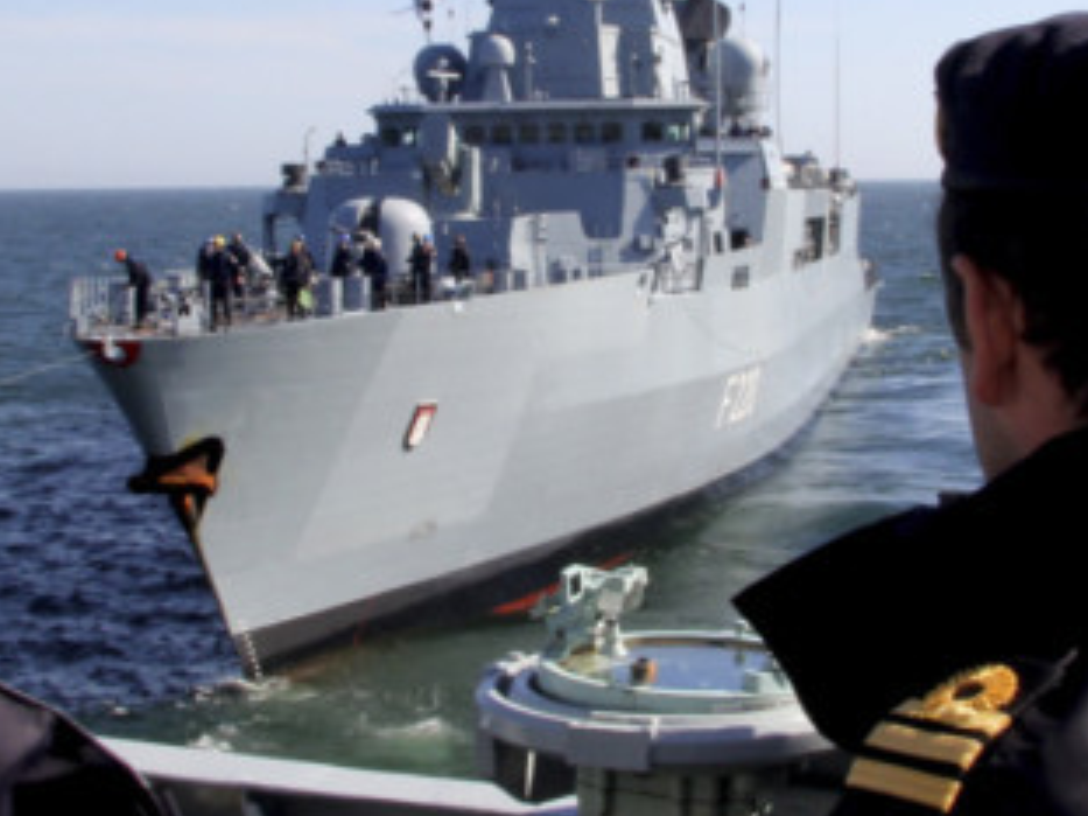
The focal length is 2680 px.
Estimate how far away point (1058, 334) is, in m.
1.53
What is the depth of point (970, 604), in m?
1.49
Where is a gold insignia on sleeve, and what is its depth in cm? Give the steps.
Position in the image: (939, 737)
Opposite edges: (855, 789), (1019, 677)
Size in pixels = sqrt((1019 - 855)^2 + (789 - 677)^2) = 199 px
Physical size ≈ 10.4 cm
Distance = focal length * physical size / size in pixels = 2680 * 10.4 / 199 = 140.1 cm
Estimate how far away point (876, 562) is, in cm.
153.6
